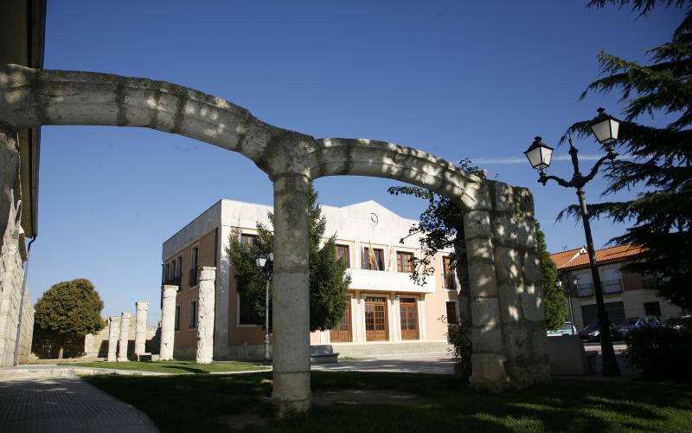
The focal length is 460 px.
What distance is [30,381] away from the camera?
942 centimetres

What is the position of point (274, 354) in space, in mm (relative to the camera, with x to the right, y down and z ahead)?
(-752, 1453, 4805)

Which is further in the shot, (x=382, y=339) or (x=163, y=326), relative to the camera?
(x=382, y=339)

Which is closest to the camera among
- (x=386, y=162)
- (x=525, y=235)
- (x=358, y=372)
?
(x=386, y=162)

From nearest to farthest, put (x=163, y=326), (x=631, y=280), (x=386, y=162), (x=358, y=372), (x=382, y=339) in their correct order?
(x=386, y=162)
(x=358, y=372)
(x=163, y=326)
(x=382, y=339)
(x=631, y=280)

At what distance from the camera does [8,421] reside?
4543mm

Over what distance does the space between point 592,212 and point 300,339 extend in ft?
29.0

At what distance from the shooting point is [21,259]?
17.7 metres

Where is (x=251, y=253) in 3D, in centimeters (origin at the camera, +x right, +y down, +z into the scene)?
(-420, 163, 2022)

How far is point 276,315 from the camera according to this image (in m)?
4.91

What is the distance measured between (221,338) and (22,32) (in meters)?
16.1

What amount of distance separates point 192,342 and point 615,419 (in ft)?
73.5

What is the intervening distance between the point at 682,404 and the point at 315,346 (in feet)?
48.2

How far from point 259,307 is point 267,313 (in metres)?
3.84

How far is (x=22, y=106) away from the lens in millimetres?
4305

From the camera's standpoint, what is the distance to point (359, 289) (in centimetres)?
2428

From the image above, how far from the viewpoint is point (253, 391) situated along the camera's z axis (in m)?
6.92

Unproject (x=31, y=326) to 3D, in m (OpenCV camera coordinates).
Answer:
(-16.67, 5.80, 24.19)

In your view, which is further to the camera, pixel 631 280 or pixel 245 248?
pixel 631 280

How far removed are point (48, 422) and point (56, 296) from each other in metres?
27.5

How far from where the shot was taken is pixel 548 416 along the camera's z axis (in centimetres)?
457

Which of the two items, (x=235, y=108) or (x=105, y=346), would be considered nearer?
(x=235, y=108)

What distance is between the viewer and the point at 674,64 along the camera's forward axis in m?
9.46
